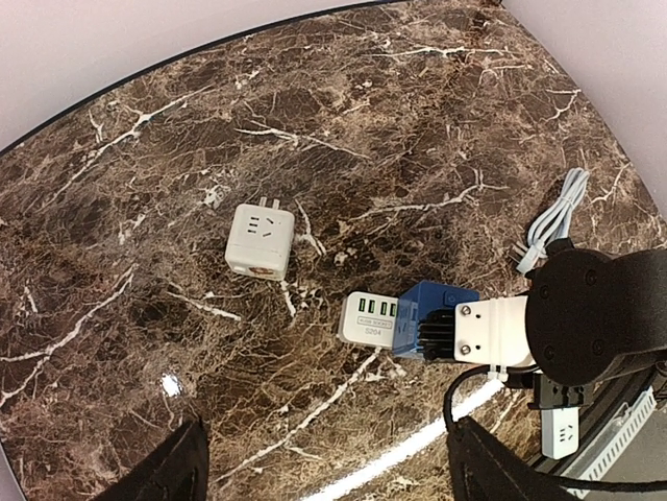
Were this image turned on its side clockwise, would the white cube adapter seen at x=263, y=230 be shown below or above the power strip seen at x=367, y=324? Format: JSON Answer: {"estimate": "above"}
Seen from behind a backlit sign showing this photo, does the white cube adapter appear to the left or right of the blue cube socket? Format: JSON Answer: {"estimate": "right"}
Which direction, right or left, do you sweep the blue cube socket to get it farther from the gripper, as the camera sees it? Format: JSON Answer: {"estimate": "right"}
